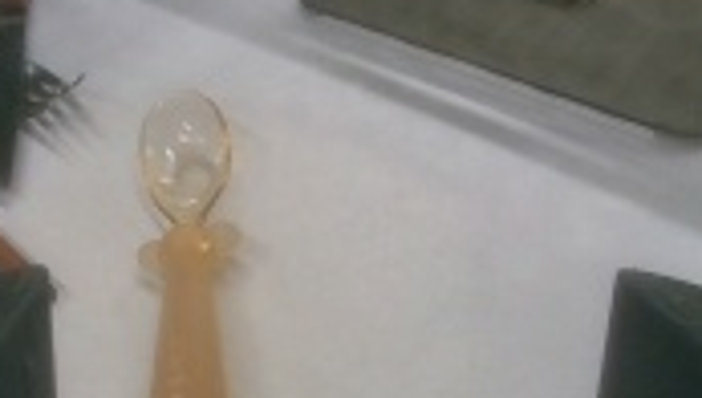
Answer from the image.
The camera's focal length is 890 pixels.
Operator: How far does the camera sit from the surface at (699, 306)?
Robot: 9.3 cm
Operator: Is the distance from the camera to the surface at (156, 38) greater than the distance to the surface at (253, 196)?
Robot: yep
Operator: Give the 3D distance separating the surface at (338, 282) and the surface at (699, 306).
Robot: 13.5 cm
Operator: Could you estimate how far the surface at (338, 282) is from the camera?
Robot: 22.1 cm
Operator: So which is further, the surface at (233, 127) or the surface at (683, 22)?
Robot: the surface at (233, 127)
Operator: What's the distance from my viewpoint to the surface at (643, 249)?
Robot: 21.8 cm
